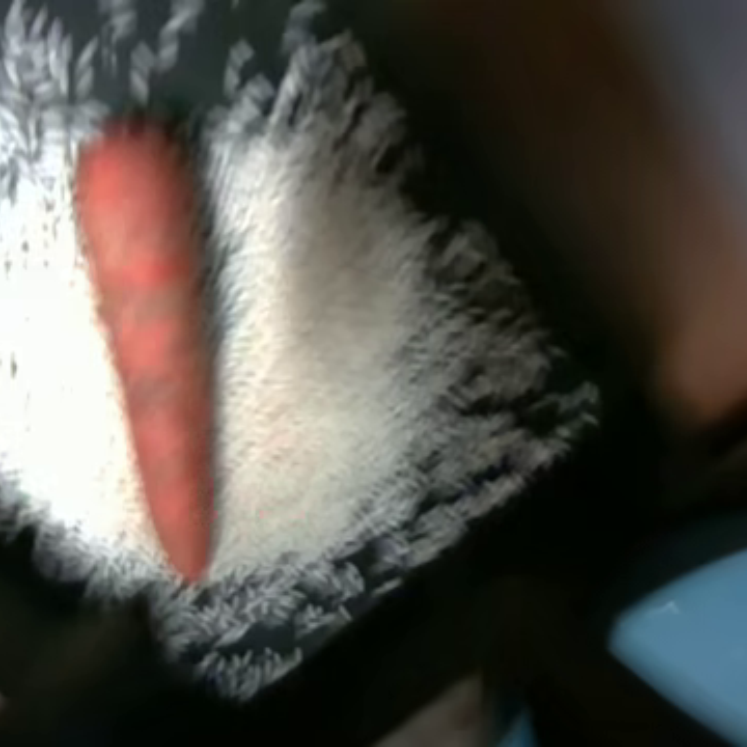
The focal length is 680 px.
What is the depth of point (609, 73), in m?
0.195
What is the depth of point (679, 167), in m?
0.207
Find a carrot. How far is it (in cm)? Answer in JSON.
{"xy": [135, 183], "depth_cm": 15.8}
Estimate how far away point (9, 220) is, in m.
0.178
